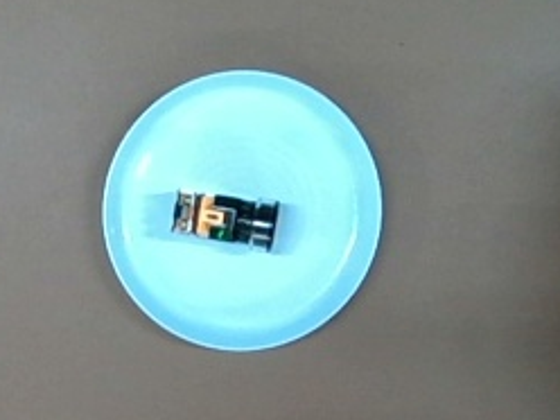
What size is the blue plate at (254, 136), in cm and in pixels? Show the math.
True size ≈ 18.5 cm
Opposite edges: (242, 71), (242, 348)
Apparent size = 348 − 71 = 277 px
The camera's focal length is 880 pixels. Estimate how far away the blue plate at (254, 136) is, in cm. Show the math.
Distance = focal length × true size ÷ apparent size = 880 × 18.5 ÷ 277 = 58.8 cm
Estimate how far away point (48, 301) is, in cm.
61.7
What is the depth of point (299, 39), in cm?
58.3
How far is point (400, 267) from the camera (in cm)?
60.3
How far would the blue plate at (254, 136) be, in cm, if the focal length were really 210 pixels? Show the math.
Distance = focal length × true size ÷ apparent size = 210 × 18.5 ÷ 277 = 14.0 cm
